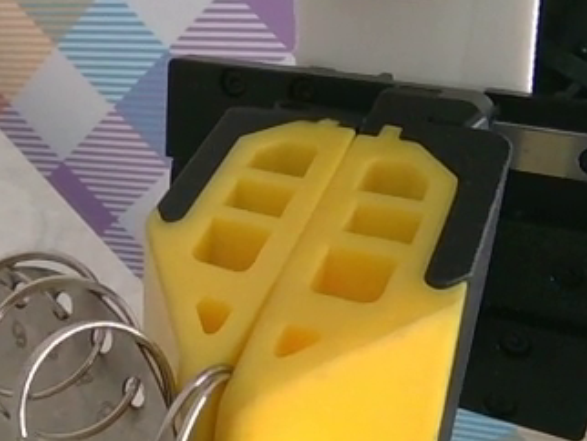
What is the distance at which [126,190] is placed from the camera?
0.766m

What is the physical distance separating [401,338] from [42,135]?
73.4 cm

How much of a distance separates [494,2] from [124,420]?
110 mm

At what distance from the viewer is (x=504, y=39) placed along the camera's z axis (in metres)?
0.157

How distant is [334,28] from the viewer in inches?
6.38

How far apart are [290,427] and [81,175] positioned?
28.38 inches

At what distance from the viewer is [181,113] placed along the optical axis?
164mm

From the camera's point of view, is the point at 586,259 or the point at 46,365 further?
the point at 586,259

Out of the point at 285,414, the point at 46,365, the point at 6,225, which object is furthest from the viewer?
the point at 6,225

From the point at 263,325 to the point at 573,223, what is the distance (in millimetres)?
84

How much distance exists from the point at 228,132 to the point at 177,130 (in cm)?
3.5

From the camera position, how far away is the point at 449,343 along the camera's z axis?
0.338 ft

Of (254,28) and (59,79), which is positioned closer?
(254,28)

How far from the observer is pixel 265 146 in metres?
0.129

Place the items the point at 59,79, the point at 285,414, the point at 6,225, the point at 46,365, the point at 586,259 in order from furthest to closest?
the point at 59,79, the point at 6,225, the point at 586,259, the point at 46,365, the point at 285,414

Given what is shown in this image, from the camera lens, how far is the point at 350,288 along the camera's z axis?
4.29 inches

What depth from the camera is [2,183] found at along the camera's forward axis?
0.637 meters

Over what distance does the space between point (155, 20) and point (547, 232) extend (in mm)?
618

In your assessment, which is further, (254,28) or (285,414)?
(254,28)

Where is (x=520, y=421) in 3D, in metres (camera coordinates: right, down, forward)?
(0.048, 0.043, 0.161)

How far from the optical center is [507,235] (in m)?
0.154

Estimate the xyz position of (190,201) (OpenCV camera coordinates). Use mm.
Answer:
(-17, -3, 118)

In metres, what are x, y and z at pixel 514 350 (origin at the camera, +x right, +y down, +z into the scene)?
(0.046, 0.027, 0.157)
